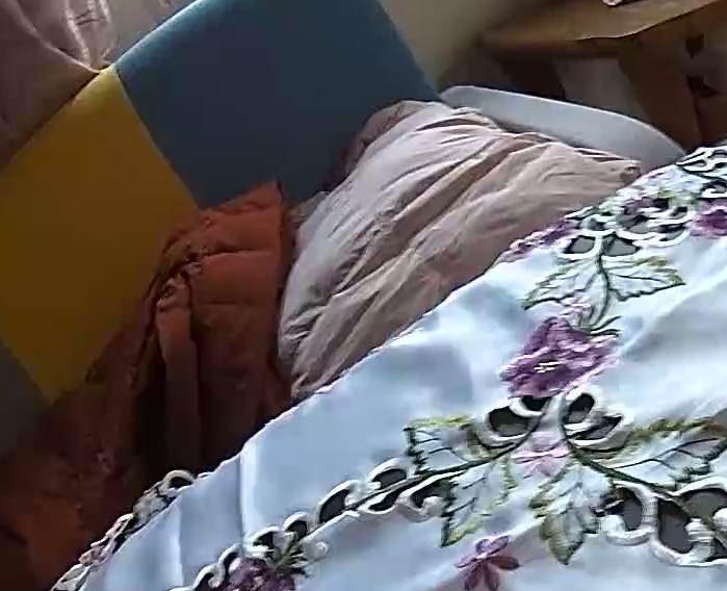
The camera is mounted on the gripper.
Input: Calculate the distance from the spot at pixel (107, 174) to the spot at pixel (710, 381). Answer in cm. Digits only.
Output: 86.1
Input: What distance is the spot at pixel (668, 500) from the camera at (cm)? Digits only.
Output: 22.2
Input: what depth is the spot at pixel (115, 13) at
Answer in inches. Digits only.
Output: 40.8
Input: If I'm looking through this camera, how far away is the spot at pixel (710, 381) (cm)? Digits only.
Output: 25.6
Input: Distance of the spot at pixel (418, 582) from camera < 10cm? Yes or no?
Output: No
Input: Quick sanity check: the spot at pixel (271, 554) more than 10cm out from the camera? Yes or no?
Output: Yes
